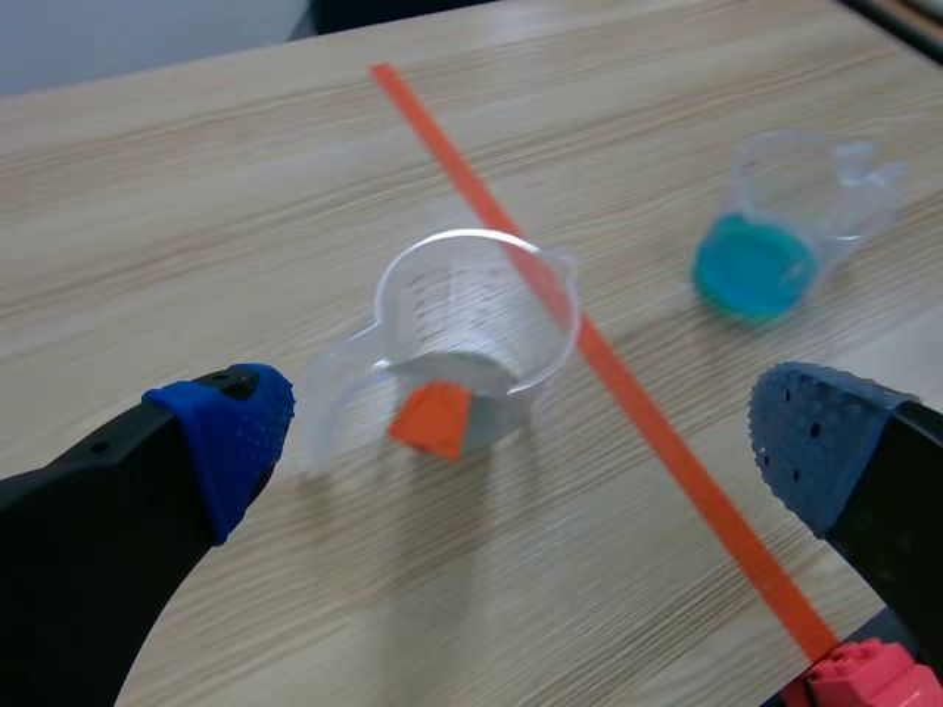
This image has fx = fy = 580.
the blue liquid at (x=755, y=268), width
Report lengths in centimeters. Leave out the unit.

7.0

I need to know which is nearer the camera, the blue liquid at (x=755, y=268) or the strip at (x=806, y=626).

strip

